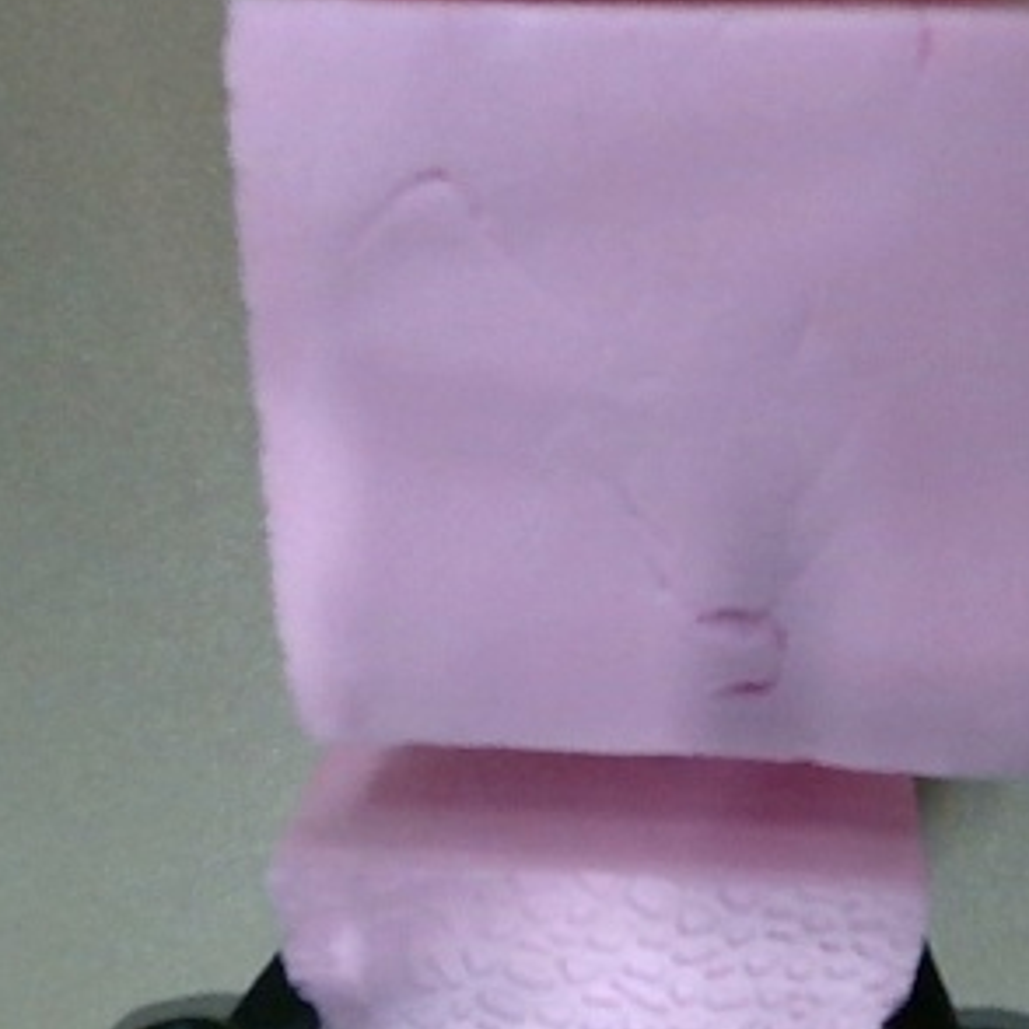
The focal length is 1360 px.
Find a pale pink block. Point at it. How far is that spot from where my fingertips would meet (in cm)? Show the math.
Where the fingertips would meet: pixel (618, 975), depth ≈ 16.4 cm
Pale pink block: pixel (603, 981), depth ≈ 12.5 cm
Ahead = object depth - fingertip depth = 12.5 - 16.4 = -3.9 cm
Right of the fingertips ≈ 0.1 cm
Down from the fingertips ≈ -1.4 cm
Distance = sqrt(ahead^2 + right^2 + down^2) = sqrt((-3.9)^2 + 0.1^2 + (-1.4)^2) = 4.1 cm
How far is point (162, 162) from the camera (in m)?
0.15
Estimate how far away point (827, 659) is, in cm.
10.8
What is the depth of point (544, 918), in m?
0.12
